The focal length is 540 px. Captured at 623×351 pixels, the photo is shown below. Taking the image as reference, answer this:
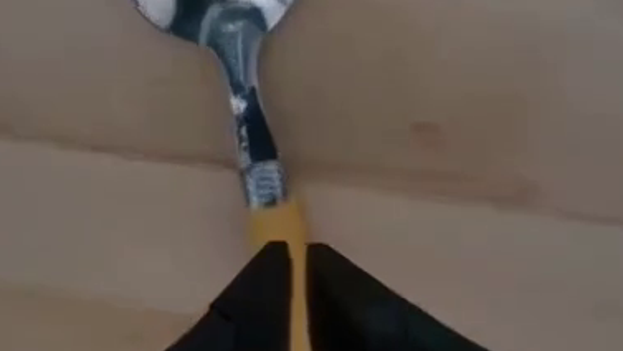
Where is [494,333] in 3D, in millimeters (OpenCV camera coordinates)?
(53, 46, 161)

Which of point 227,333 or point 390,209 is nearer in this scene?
point 227,333

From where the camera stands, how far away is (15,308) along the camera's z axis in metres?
0.161

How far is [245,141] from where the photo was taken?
0.129m

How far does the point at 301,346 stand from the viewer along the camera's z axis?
150 millimetres

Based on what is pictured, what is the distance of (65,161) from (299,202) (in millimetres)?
65

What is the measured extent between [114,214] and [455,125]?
0.094 m

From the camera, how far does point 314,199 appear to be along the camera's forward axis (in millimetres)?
144

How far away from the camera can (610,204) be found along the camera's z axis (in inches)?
5.67

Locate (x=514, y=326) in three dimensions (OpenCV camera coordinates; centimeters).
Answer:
(5.8, 4.4, 16.0)

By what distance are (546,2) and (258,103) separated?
0.222 feet

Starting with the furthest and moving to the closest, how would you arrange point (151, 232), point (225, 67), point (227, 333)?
point (151, 232)
point (225, 67)
point (227, 333)

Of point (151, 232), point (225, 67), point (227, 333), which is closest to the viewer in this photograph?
point (227, 333)

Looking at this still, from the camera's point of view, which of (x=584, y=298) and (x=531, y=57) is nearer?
(x=531, y=57)

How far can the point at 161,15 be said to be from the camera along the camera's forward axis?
119 mm

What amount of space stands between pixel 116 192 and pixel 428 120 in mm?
85

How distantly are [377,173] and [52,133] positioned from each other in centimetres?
8.7

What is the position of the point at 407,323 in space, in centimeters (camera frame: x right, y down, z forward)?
(1.2, 1.9, 7.1)

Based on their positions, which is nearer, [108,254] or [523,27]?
[523,27]

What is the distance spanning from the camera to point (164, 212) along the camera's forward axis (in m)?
0.146

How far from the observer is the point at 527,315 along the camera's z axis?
15.8cm

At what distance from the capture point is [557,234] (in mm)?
147

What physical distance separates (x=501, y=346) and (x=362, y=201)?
2.50 inches
